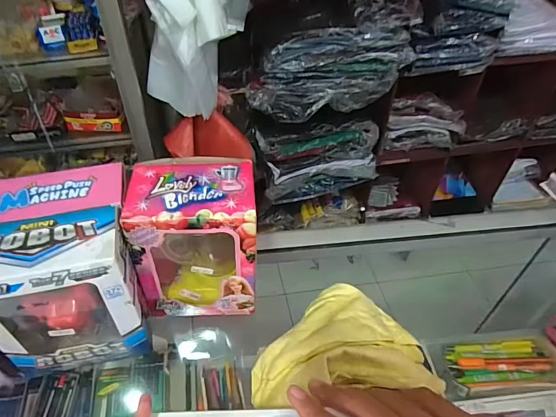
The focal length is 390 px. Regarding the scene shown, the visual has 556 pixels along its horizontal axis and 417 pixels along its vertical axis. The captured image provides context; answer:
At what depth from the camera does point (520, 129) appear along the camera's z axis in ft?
4.499

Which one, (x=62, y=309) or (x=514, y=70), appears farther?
(x=514, y=70)

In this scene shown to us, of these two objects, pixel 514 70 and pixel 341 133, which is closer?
pixel 341 133

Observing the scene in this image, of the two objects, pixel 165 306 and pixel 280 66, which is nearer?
pixel 165 306

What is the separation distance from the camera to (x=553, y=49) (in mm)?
1132

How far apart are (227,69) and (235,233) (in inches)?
33.80

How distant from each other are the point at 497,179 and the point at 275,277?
91.4 centimetres

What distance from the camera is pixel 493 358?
1.938 feet

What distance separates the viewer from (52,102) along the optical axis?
1007 mm

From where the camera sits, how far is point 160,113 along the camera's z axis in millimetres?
1297

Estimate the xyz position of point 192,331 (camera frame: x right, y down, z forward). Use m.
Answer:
(-0.137, 0.195, 0.601)

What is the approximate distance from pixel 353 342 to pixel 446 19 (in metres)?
0.967

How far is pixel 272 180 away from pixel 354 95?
339 mm

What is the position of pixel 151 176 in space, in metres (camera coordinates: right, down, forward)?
(-0.113, -0.028, 0.335)

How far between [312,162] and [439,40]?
45.1 centimetres

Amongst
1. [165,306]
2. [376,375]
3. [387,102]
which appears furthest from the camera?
[387,102]

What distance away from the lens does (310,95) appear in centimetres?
105.6

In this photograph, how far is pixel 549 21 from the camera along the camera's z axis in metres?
1.135

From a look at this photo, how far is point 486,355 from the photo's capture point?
1.949 ft

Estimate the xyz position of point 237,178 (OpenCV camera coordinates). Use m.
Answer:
(-0.037, -0.026, 0.338)

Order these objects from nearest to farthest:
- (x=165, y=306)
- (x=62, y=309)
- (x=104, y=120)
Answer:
(x=62, y=309) → (x=165, y=306) → (x=104, y=120)

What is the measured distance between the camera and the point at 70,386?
515 mm

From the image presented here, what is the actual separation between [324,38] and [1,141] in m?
0.931
